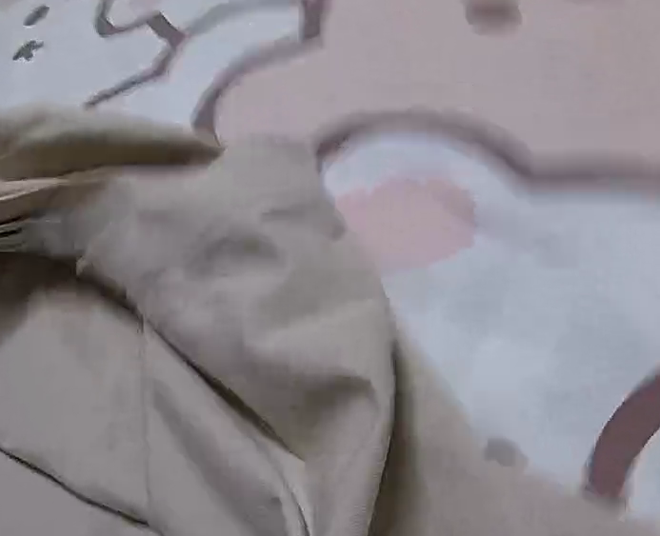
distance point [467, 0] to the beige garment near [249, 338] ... 18.7 cm
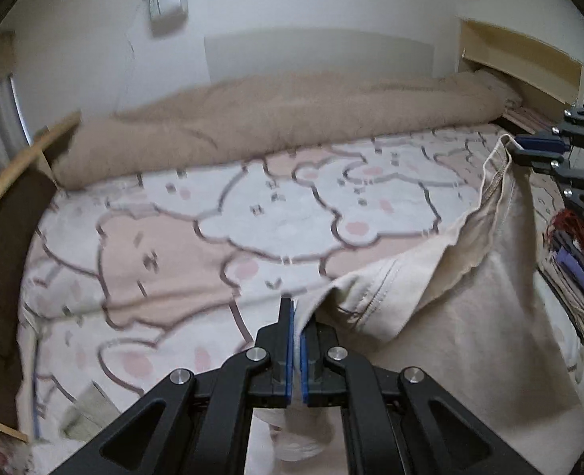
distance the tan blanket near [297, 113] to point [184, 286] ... 57.9 cm
